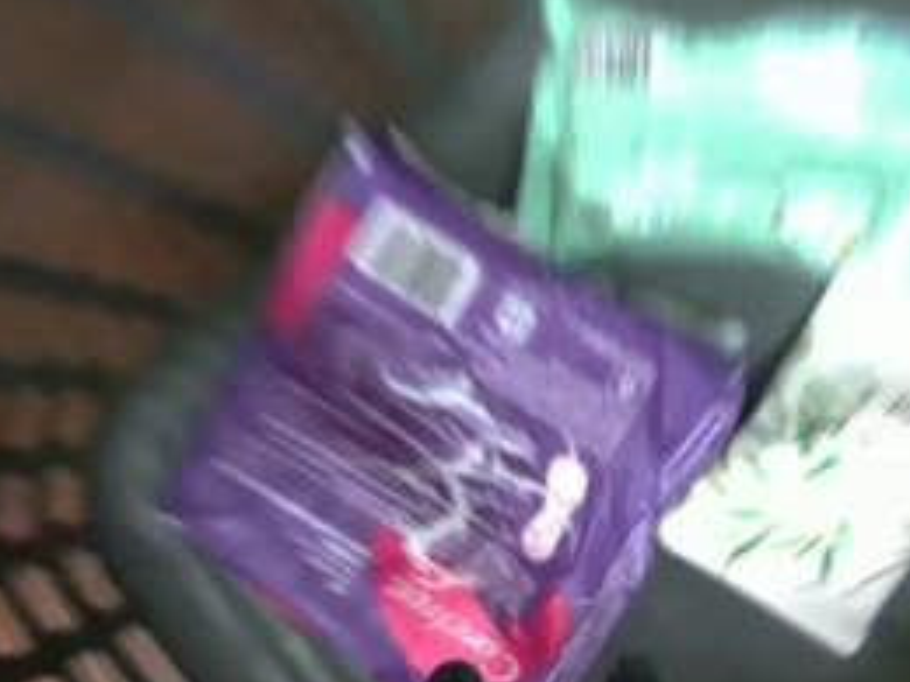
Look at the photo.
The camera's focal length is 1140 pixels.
Q: Determine the physical width of the glossy purple foil snack packet near (467, 424).
A: That'd be about 0.122 m.
Q: Measure how far the striped barcode near (404, 257) and the white leaf-printed pack near (817, 508) are from each other.
A: 0.131 m or so.
Q: How far does the glossy purple foil snack packet near (467, 424) lie from the point of view of this shot?
A: It's roughly 0.295 m from the lens.
